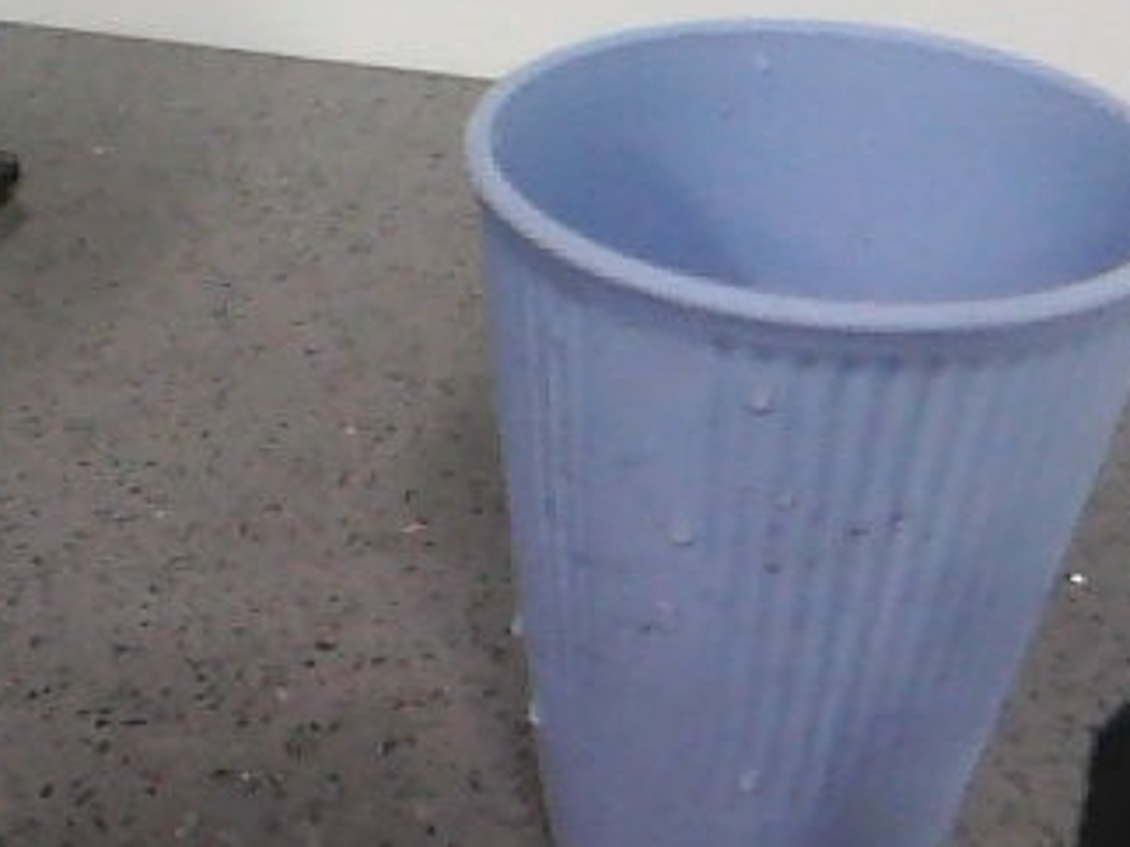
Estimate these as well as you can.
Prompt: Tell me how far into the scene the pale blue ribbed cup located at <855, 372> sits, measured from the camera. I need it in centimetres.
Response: 16.6cm

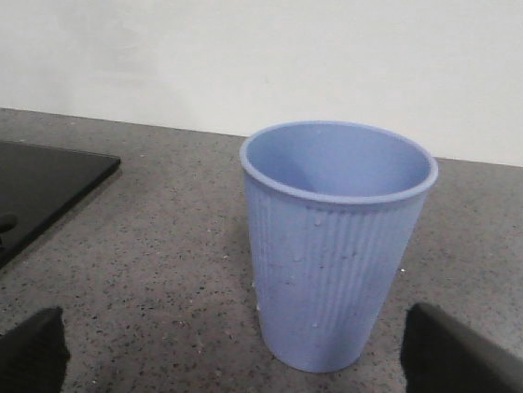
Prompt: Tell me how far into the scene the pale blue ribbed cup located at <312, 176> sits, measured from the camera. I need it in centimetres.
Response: 24.0cm

